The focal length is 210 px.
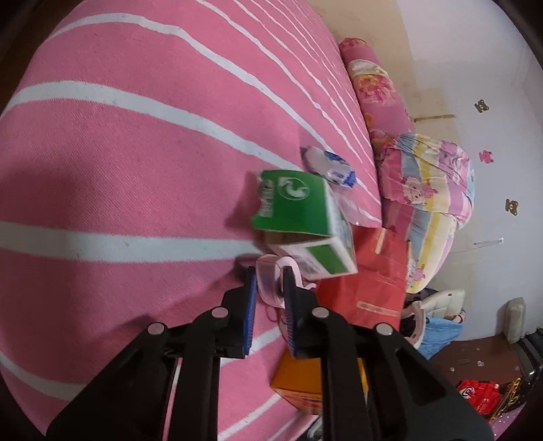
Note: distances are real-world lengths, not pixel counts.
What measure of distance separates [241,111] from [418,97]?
2.32 meters

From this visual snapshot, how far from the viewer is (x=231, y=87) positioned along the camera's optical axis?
0.13 metres

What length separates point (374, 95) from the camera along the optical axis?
25.94 inches

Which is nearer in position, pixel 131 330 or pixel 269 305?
pixel 131 330

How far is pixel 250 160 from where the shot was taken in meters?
0.14

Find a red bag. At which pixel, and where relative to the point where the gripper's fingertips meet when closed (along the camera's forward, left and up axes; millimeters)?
(367, 288), offset (46, -92, -29)

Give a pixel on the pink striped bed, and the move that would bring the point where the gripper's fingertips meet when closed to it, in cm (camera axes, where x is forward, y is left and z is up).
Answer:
(119, 163), offset (-6.1, 6.3, 6.0)

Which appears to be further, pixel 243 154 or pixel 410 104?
pixel 410 104

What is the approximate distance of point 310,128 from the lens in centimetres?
23.1

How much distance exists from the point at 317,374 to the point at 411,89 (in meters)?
2.40

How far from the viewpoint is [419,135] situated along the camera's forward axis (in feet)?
1.80

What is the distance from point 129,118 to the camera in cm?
7.2

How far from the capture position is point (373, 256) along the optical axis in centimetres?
18.2

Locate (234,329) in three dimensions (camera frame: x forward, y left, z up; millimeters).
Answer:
(73, 14, -42)

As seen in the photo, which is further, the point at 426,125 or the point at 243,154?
the point at 426,125

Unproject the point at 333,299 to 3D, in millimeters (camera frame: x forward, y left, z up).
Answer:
(171, -56, -69)

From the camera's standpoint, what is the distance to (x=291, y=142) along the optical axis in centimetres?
18.7

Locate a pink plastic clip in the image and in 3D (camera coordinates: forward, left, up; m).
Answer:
[270, 283], at (0.123, 0.000, -0.037)

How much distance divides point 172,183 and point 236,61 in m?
0.12

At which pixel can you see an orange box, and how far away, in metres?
(299,383), 0.127 metres

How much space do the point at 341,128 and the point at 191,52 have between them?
33.2cm
